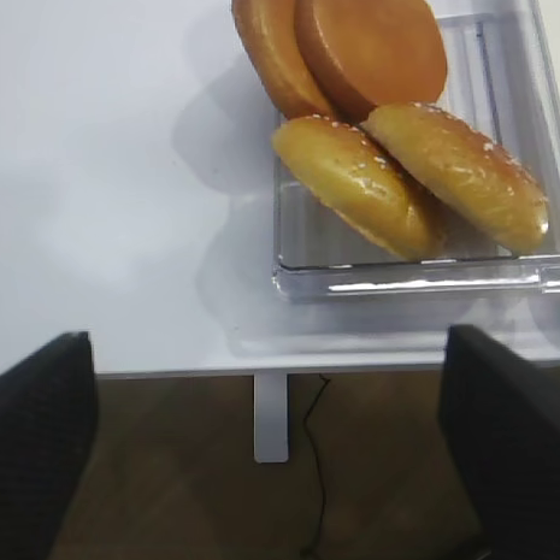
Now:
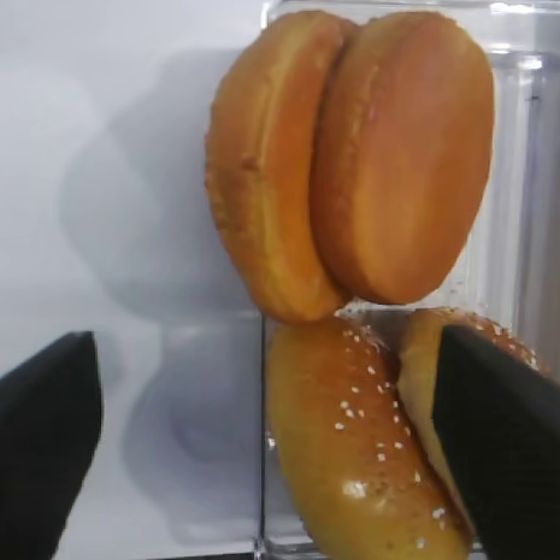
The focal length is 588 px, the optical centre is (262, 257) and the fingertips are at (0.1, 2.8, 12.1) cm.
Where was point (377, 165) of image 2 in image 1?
[328, 1]
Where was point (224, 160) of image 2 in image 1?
out of view
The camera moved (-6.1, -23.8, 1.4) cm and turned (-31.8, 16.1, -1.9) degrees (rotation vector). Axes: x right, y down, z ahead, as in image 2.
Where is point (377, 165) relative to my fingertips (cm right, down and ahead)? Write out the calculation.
Match in image 1: (328, 1)
Lens distortion: small
Without the rotation = (328, 1) rotated by (31.8, -16.1, 1.9) degrees = (167, -598)
Shift in y = -598 − 165 = -763 px
Pixels from centre = -598 − 257 = -855 px
Depth = (focal length × move down − pixels from centre × move ahead) ÷ shift = (588 × (-23.8) − (-855) × 1.4) ÷ (-763) = (-13994.4 − (-1197)) ÷ (-763) = -12797.4 ÷ (-763) = 16.8 cm
Right of the camera = (x − centre x) × depth ÷ focal length = (377 − 262) × 16.8 ÷ 588 = 3.3 cm
Down from the camera = (y − centre y) × depth ÷ focal length = (165 − 257) × 16.8 ÷ 588 = -2.6 cm
From the fingertips = (right, down, depth) − fingertips = (3.3, -2.6, 16.8) − (0.1, 2.8, 12.1) = (3.2, -5.4, 4.7) cm
Between the fingers? no
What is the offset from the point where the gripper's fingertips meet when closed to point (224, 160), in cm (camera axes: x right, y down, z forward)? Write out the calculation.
Match in image 1: out of view, so can't triangulate
Depth by eye ≈ 15.2 cm
Right of the camera = (x − centre x) × depth ÷ focal length = (224 − 262) × 15.2 ÷ 588 = -1.0 cm
Down from the camera = (y − centre y) × depth ÷ focal length = (160 − 257) × 15.2 ÷ 588 = -2.5 cm
From the fingertips = (right, down, depth) − fingertips = (-1.0, -2.5, 15.2) − (0.1, 2.8, 12.1) = (-1.1, -5.3, 3.1) cm
Between the fingers? no
